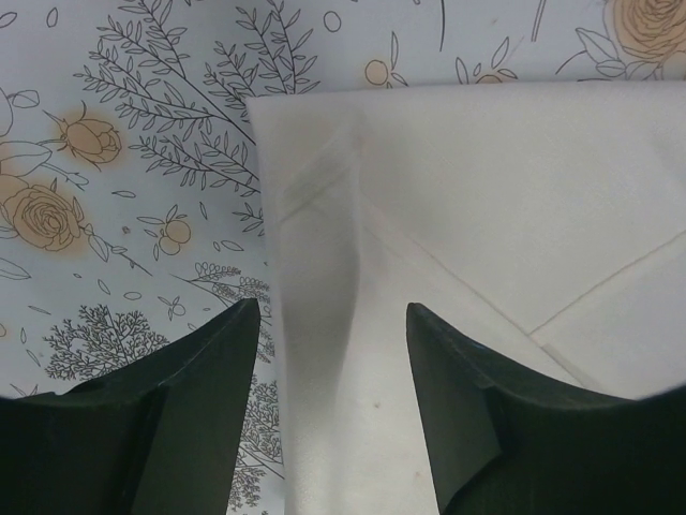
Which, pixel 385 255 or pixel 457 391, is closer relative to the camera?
pixel 457 391

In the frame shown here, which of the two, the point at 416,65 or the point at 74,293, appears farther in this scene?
the point at 74,293

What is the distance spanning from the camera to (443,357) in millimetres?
99

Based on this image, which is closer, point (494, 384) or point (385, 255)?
point (494, 384)

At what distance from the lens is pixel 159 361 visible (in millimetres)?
91

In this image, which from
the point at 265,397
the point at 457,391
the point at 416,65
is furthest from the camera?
the point at 265,397

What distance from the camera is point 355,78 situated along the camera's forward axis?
0.149 meters

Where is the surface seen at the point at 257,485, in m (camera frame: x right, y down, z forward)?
(-0.043, 0.124, 0.231)

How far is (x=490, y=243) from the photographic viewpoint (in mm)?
170

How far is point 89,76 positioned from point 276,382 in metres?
0.147

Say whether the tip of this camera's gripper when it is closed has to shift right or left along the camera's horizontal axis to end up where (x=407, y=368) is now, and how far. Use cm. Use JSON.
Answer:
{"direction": "right", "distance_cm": 3.5}

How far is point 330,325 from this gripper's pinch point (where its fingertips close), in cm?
3.4

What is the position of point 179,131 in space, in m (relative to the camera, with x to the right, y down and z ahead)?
(-0.057, -0.048, 0.153)

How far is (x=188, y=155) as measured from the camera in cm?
15.7

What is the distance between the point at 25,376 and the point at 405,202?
191 millimetres

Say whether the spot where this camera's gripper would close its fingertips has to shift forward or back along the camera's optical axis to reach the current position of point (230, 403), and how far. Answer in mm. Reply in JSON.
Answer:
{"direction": "back", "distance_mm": 34}

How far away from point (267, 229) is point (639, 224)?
0.151 m

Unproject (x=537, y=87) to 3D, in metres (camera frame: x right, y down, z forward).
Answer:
(0.073, -0.063, 0.150)

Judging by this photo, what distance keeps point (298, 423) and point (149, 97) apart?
0.514 feet

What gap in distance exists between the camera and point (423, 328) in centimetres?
12.0

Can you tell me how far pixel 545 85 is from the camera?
15.0 cm

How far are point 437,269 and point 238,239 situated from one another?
8.3cm

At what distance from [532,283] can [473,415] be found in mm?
119

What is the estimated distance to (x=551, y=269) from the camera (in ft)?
0.582

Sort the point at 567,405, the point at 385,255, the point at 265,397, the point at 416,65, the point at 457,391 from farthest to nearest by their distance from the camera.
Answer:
the point at 265,397 > the point at 385,255 > the point at 416,65 > the point at 457,391 > the point at 567,405

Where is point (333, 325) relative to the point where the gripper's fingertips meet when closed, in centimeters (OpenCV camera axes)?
(0.1, 1.0, 3.2)

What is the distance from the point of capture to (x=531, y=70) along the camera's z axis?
0.150m
